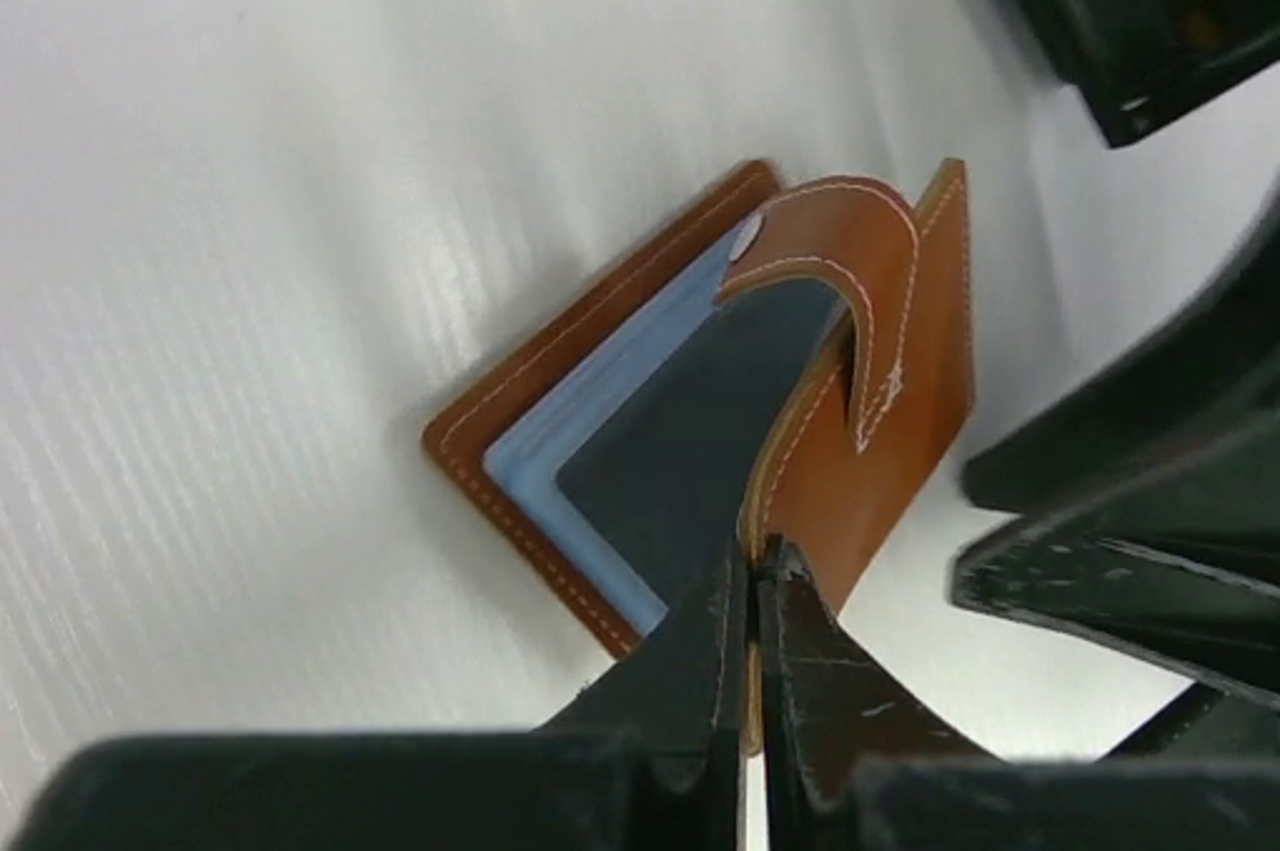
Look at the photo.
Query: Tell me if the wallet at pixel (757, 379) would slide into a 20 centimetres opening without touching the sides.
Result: yes
